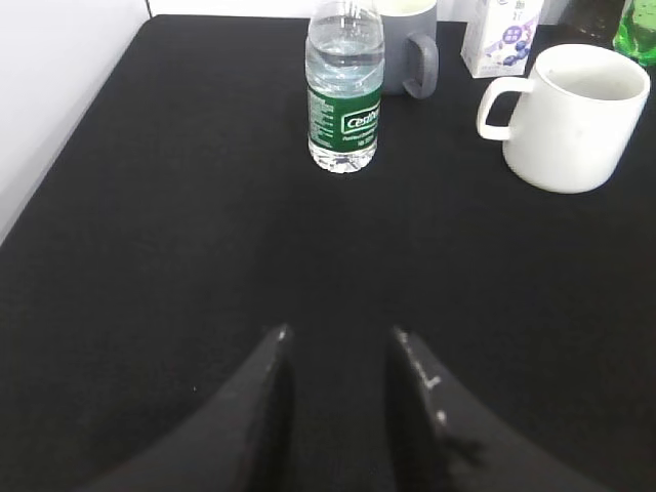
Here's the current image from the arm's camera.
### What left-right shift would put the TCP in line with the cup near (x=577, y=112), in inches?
right 6.9 in

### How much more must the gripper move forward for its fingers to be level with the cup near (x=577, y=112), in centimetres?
about 27.3 cm

